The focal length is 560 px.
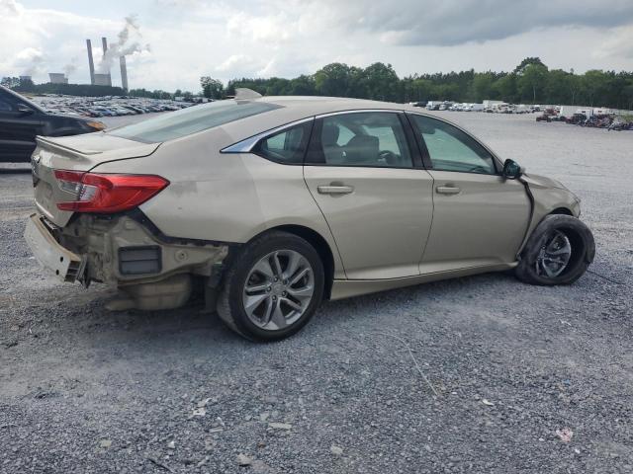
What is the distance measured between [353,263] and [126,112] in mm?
75622

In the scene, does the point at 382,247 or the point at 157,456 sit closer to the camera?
the point at 157,456

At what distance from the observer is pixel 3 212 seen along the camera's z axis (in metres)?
7.43

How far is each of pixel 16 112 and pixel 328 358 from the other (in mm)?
9098

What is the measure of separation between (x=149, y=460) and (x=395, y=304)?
2.56 metres

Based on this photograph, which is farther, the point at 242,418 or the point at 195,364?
the point at 195,364

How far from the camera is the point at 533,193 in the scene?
512cm

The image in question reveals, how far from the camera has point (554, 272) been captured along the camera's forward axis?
213 inches

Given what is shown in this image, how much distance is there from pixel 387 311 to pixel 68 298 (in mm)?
2533

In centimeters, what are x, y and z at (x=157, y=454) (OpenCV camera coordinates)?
(-75, 103, 264)

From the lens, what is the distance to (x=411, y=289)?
5039mm

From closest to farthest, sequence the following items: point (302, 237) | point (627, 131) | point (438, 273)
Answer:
point (302, 237), point (438, 273), point (627, 131)

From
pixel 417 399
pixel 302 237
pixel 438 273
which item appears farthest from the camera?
pixel 438 273

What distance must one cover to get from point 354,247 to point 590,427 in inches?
72.1

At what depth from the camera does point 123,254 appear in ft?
10.6

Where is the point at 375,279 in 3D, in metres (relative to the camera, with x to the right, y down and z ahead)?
(0.44, 0.32, 4.22)

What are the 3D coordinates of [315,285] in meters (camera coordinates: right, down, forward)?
(-0.01, 0.34, 3.88)

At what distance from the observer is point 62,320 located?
4.05 metres

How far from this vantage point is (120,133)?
4203mm

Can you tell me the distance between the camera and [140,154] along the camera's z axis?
134 inches

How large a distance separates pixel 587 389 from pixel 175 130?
124 inches

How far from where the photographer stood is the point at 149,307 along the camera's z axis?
11.4 feet

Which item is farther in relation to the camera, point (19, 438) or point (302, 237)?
point (302, 237)
